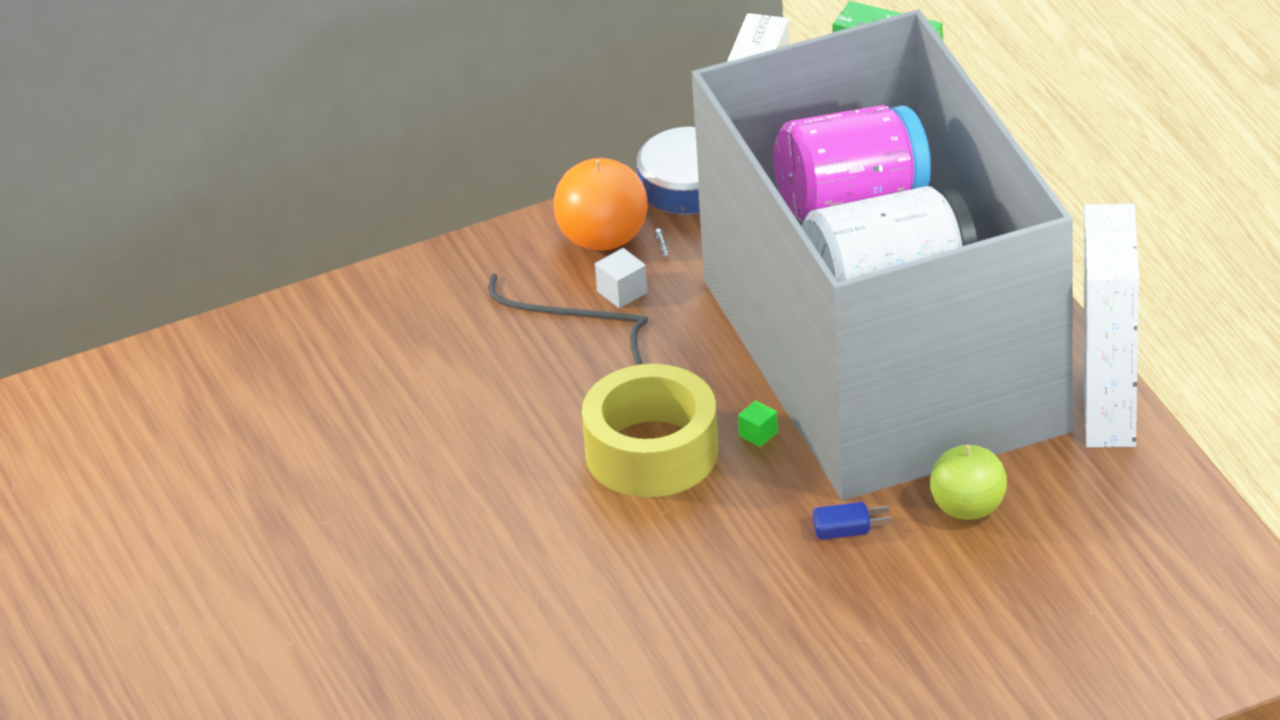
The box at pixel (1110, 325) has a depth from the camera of 3.9 m.
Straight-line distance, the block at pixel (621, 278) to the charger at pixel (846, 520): 0.3 m.
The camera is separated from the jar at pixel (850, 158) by 4.0 m.
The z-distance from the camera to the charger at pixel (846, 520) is 3.9 m.
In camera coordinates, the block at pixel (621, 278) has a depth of 4.1 m.
